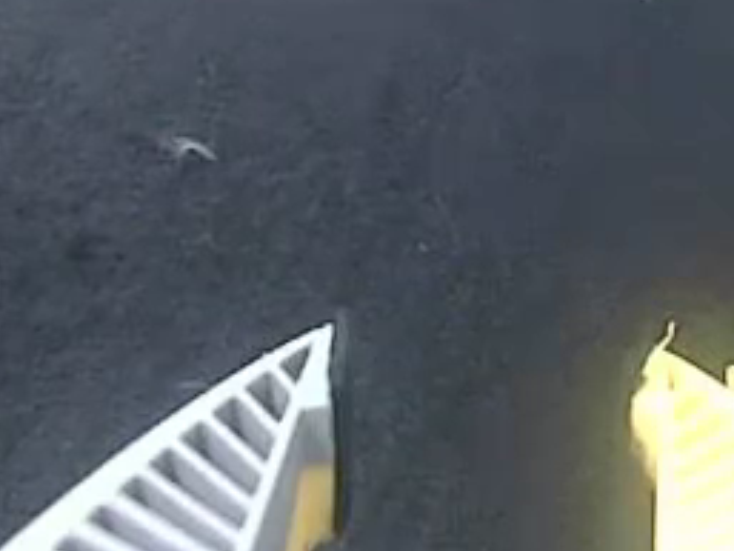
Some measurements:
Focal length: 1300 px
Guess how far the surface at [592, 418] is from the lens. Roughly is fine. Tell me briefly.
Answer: Looks like 10 inches.
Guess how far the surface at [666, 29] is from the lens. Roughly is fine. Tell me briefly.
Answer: Looks like 14 inches.
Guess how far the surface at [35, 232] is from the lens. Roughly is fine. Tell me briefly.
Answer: Looks like 12 inches.
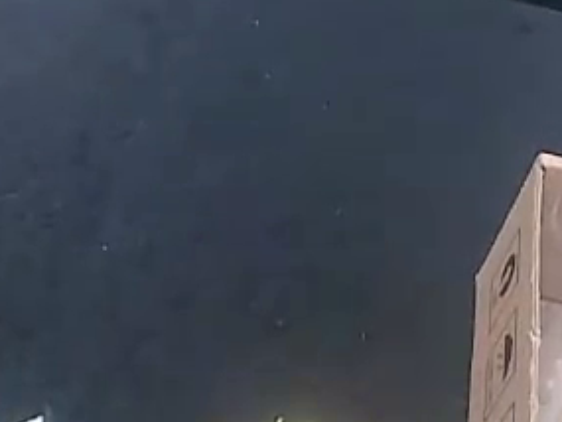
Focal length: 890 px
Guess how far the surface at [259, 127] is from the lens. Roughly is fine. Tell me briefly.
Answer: Looks like 14 inches.
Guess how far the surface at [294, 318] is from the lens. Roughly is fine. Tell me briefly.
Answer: Looks like 11 inches.
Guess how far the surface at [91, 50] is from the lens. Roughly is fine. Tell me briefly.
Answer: Looks like 15 inches.
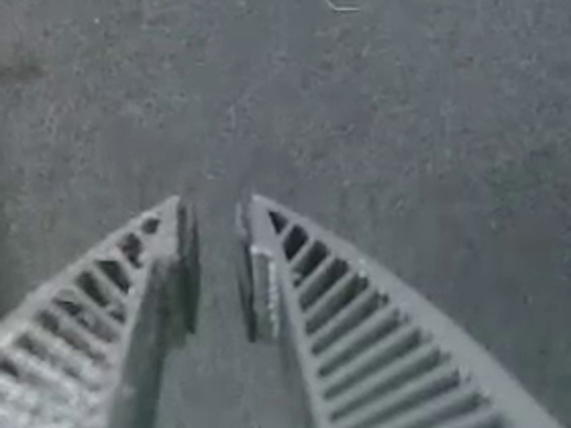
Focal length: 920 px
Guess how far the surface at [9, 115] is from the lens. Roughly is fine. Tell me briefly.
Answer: Looks like 10 inches.
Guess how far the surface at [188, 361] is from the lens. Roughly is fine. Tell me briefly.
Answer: Looks like 9 inches.
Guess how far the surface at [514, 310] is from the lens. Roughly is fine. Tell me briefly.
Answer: Looks like 9 inches.
